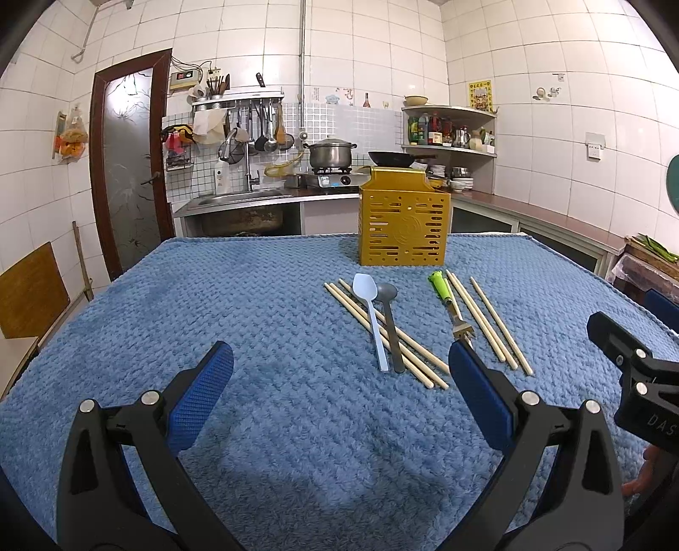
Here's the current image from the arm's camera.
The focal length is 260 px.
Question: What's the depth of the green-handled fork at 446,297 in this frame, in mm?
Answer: 331 mm or so.

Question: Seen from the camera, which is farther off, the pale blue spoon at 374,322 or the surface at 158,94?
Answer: Looks like the surface at 158,94.

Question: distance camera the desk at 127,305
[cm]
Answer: Looks like 31 cm.

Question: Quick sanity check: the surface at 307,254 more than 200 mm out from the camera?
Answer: Yep.

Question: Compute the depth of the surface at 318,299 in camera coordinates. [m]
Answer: That's 0.35 m.

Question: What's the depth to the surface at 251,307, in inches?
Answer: About 13 in from the camera.

